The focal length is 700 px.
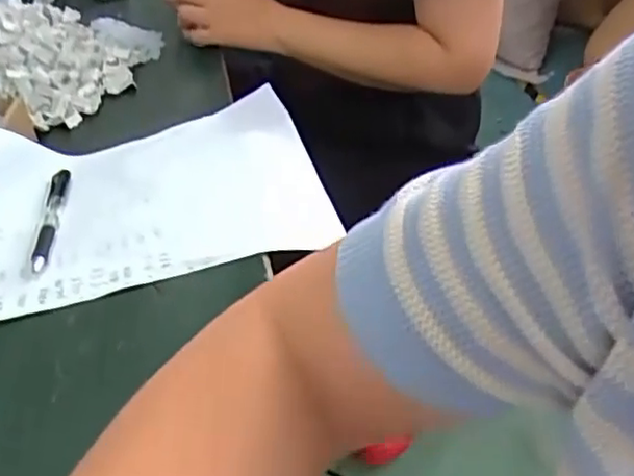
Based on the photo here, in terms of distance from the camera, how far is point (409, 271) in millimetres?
250

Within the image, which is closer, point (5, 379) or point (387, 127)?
point (5, 379)

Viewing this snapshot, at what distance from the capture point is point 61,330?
0.483 m

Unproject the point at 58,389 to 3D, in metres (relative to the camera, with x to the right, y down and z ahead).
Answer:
(-0.164, 0.096, 0.442)

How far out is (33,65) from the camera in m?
0.779

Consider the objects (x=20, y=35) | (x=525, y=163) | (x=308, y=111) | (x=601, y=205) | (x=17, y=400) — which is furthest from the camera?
(x=308, y=111)

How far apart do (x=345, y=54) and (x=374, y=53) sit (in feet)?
0.115

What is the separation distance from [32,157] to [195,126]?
15.3 cm

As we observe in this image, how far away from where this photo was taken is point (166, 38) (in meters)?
0.881

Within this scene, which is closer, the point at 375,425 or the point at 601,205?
the point at 601,205

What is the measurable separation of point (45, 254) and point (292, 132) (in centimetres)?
24.8

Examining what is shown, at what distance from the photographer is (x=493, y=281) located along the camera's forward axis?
0.748ft

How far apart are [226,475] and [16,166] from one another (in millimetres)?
445

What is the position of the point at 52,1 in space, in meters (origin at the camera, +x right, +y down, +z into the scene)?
(-0.392, -0.350, 1.012)

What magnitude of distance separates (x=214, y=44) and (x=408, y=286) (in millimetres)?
679

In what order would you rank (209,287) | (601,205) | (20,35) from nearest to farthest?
1. (601,205)
2. (209,287)
3. (20,35)

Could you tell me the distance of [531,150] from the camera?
23.4cm

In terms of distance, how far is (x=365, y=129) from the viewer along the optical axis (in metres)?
0.942

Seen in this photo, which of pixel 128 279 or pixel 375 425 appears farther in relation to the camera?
pixel 128 279

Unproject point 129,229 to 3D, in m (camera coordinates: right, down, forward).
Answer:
(-0.151, -0.007, 0.558)

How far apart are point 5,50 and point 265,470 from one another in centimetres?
66.1

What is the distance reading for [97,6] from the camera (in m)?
1.042

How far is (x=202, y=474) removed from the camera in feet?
0.917
